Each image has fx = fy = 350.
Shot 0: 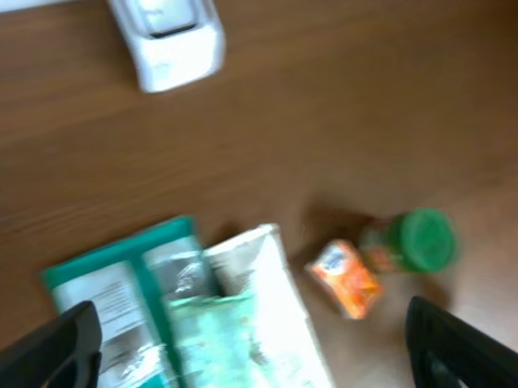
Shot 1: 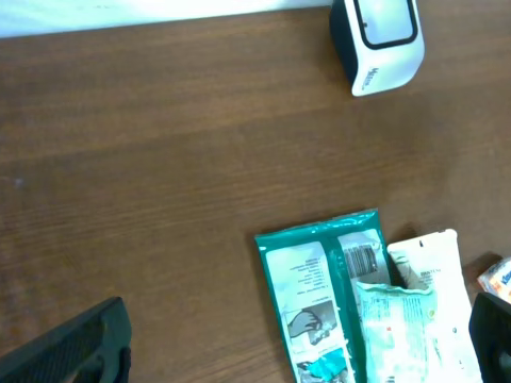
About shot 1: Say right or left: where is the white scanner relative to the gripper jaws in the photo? Right
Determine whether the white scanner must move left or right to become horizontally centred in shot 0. Right
